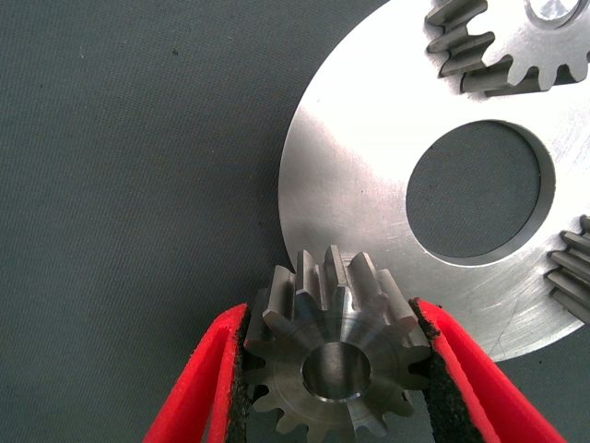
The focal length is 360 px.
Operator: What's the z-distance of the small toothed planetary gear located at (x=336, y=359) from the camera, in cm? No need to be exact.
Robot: 8 centimeters
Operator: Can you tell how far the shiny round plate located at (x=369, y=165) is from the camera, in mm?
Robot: 112 millimeters
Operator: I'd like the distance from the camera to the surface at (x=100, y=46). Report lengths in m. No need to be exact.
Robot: 0.11 meters
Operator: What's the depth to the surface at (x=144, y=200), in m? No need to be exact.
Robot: 0.12 meters
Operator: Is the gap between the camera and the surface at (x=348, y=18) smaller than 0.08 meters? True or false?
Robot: False
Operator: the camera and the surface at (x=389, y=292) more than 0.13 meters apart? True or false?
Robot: False
